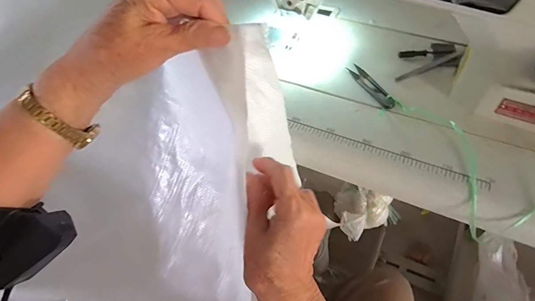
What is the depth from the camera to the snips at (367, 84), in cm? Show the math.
Opposite edges: (348, 67), (390, 109)
Real size across the view ≈ 8.5 cm
Size in pixels = √((390 - 348)² + (109 - 67)²) = 59 px
Focal length ≈ 330 px
Depth = focal length · real size / size in pixels = 330 · 8.5 / 59 = 47.5 cm
